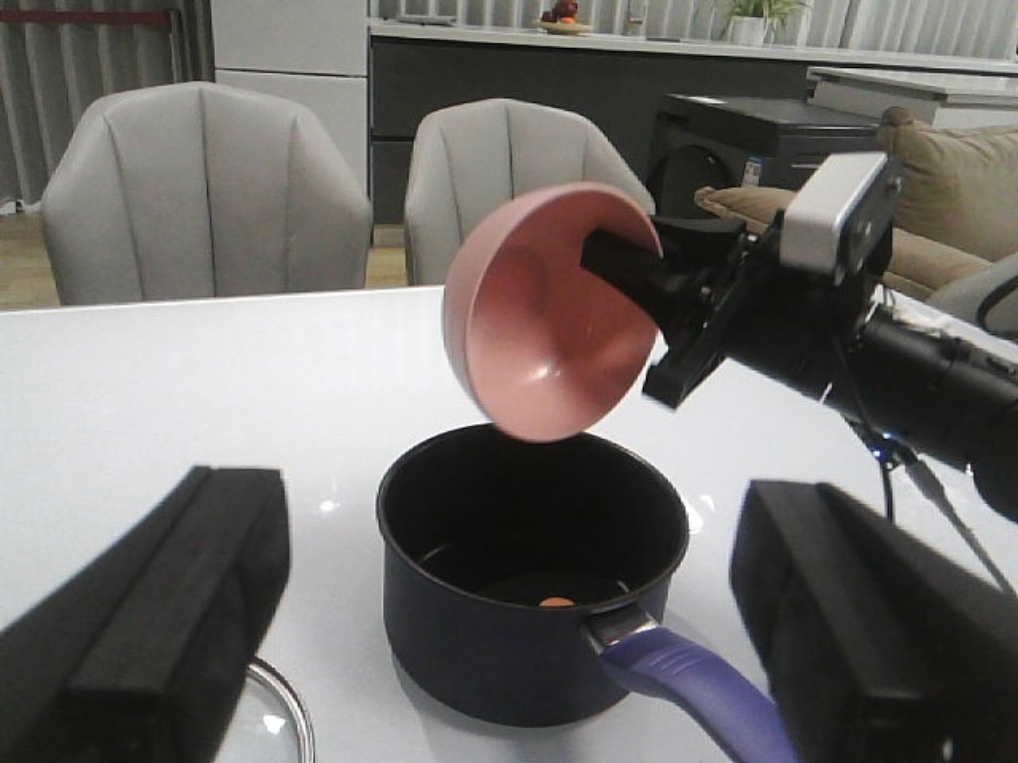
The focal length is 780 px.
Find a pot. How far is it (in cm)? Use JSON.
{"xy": [535, 552], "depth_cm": 51.5}
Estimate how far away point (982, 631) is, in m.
0.069
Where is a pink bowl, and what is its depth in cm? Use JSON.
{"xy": [546, 345], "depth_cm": 44.4}
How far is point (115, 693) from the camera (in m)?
0.071
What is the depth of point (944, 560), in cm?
8.0
